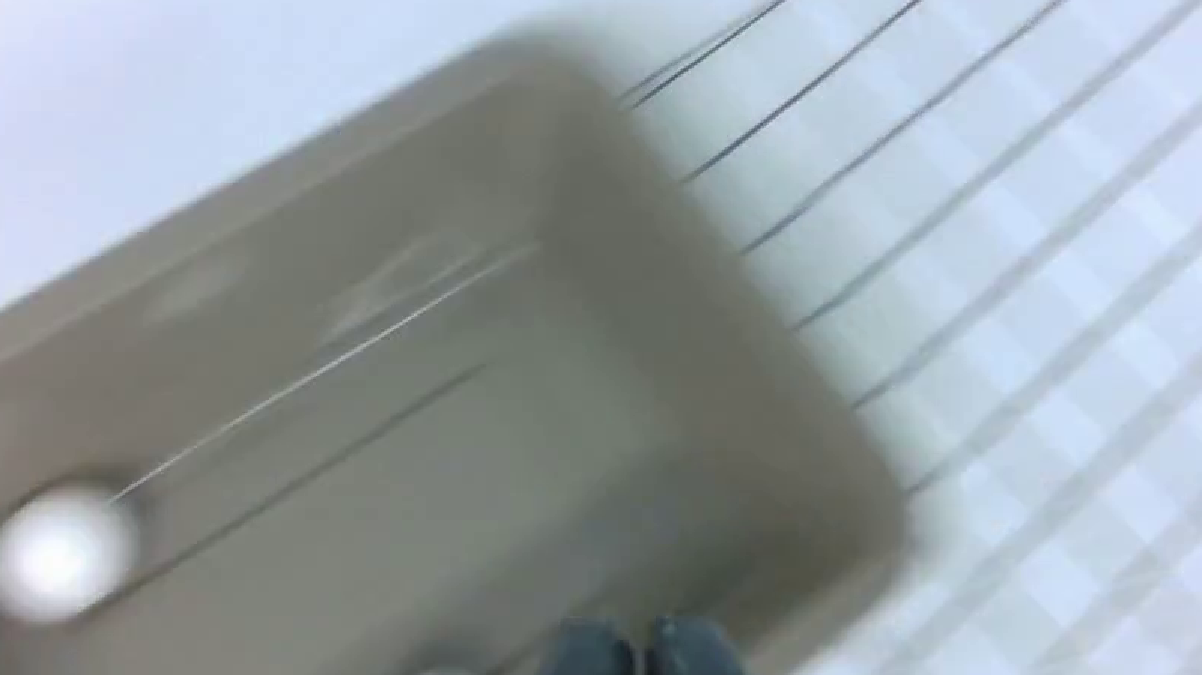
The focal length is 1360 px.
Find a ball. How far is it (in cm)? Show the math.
Pixel: (60, 556)
Endpoints: (25, 502), (97, 604)
Apparent size = √((97 − 25)² + (604 − 502)²) = 125 px
Real size ≈ 4.1 cm
Distance from the camera = focal length × real size / apparent size = 1360 × 4.1 / 125 = 44.6 cm
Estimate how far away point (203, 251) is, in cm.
40.2
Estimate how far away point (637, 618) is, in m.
0.482
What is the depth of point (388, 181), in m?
0.440
